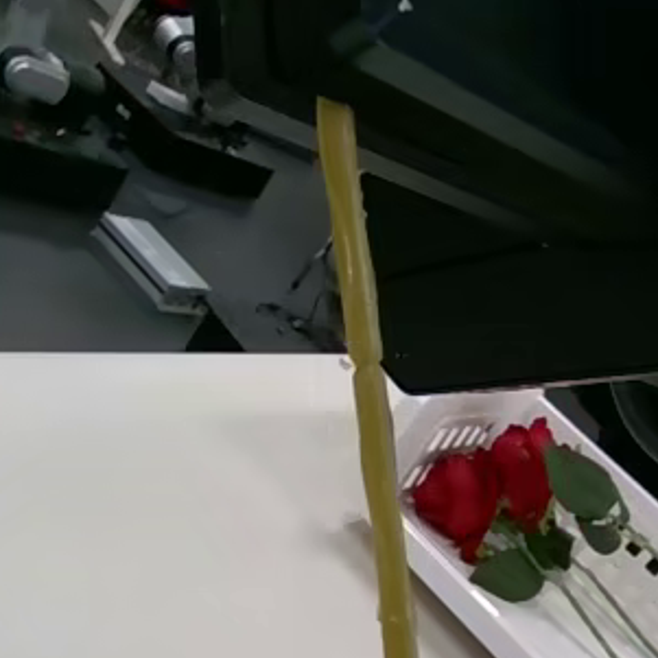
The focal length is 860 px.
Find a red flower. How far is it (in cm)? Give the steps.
Pixel: (462, 499)
Opposite edges: (437, 529), (495, 468)
Size in pixels = sqrt((495 - 437)^2 + (529 - 468)^2) = 84 px
Physical size ≈ 7.0 cm
Depth = focal length * physical size / size in pixels = 860 * 7.0 / 84 = 71.7 cm
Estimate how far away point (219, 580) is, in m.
0.506
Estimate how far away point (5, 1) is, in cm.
247.4
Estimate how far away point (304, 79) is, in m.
0.067
